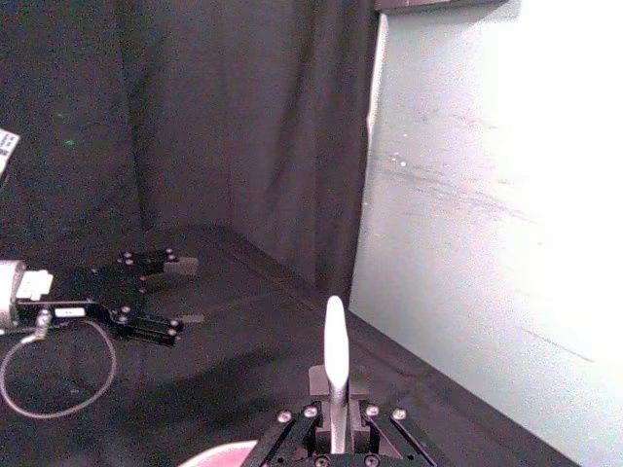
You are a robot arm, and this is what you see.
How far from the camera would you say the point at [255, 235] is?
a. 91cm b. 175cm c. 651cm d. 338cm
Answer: a
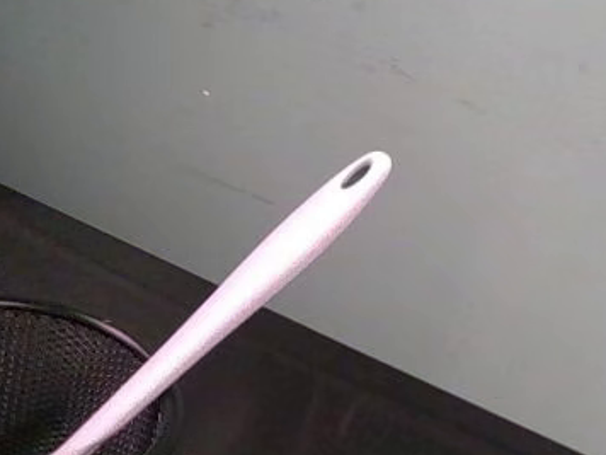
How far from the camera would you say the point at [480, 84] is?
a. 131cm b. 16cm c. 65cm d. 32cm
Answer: c
